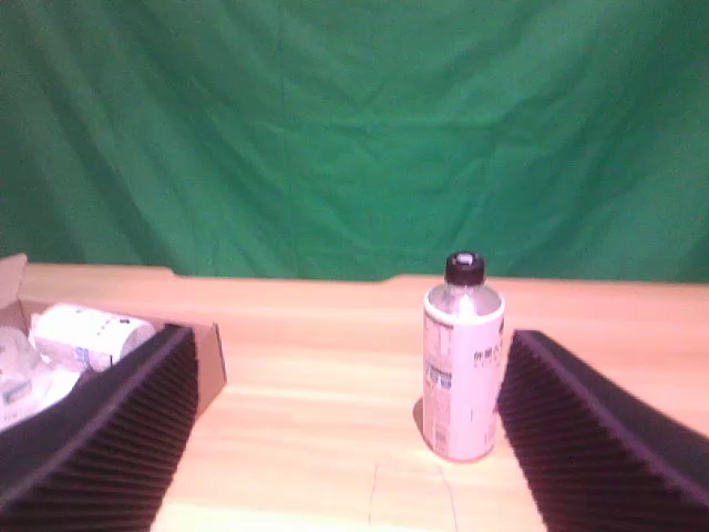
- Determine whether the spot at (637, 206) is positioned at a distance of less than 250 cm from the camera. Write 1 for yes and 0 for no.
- 1
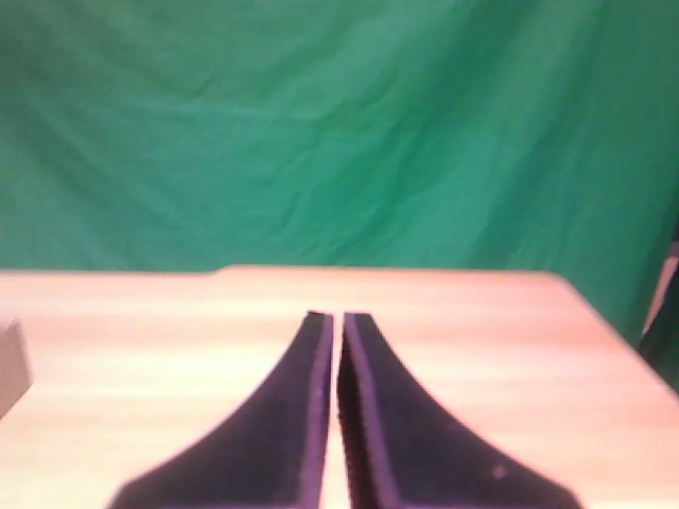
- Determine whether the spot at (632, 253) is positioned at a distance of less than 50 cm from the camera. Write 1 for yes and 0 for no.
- 0
